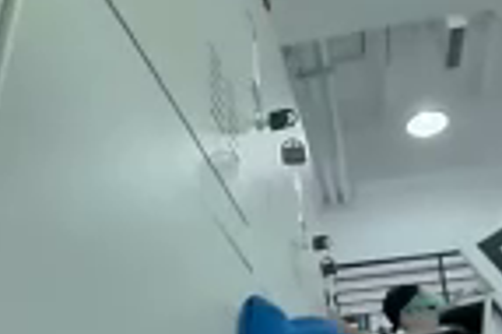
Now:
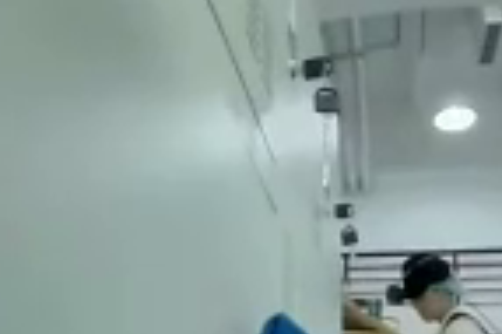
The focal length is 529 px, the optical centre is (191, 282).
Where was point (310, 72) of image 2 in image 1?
[276, 123]
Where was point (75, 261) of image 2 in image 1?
out of view
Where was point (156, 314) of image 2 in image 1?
out of view
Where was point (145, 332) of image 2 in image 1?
out of view
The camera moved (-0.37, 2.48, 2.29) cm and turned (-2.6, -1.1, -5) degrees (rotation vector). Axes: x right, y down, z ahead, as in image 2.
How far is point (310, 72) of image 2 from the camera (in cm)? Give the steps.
Same point in image 1: (276, 123)
Lens distortion: too large to triangulate
Depth ≈ 44.0 cm
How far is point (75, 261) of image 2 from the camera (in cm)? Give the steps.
Same point in image 1: out of view, so can't triangulate
Depth ≈ 10.8 cm
